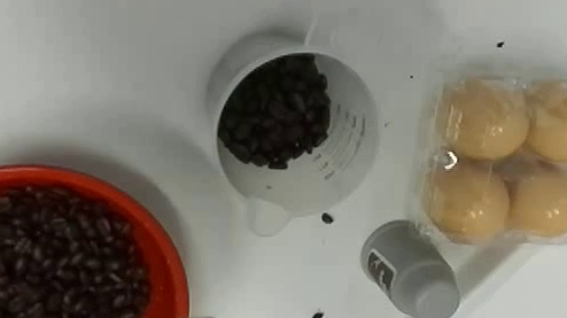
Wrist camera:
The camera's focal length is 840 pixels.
Q: how wide the grey shaker is?
[a] 2.2 centimeters
[b] 4.3 centimeters
[c] 1.1 centimeters
A: b
Q: How long do you think the grey shaker is?
[a] 11.4 centimeters
[b] 4.8 centimeters
[c] 7.4 centimeters
A: c
Q: I'd like to know the distance between the egg pack located at [518, 161] and the grey shaker located at [410, 271].
[a] 5.1 centimeters
[b] 9.2 centimeters
[c] 29.6 centimeters
[d] 16.5 centimeters
A: b
